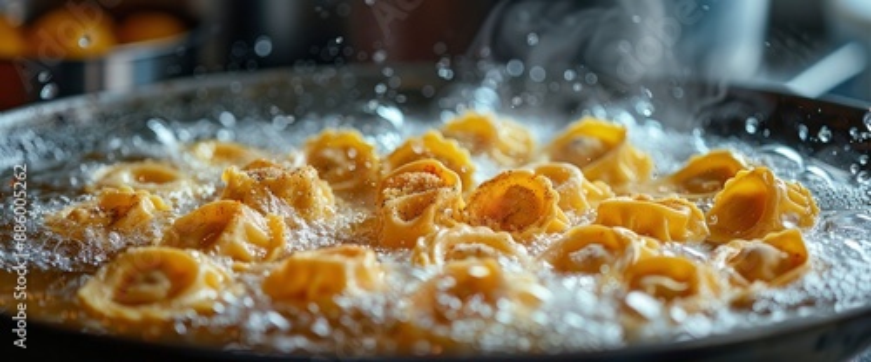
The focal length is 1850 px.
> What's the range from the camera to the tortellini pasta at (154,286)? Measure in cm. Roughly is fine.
Approx. 47 centimetres
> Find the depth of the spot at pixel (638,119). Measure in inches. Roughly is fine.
Approx. 24 inches
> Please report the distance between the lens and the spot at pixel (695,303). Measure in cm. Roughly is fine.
Approx. 45 centimetres
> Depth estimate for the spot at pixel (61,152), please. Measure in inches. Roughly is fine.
Approx. 23 inches
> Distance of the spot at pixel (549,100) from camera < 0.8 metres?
Yes
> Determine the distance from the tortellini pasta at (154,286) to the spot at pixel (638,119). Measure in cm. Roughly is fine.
Approx. 21 centimetres
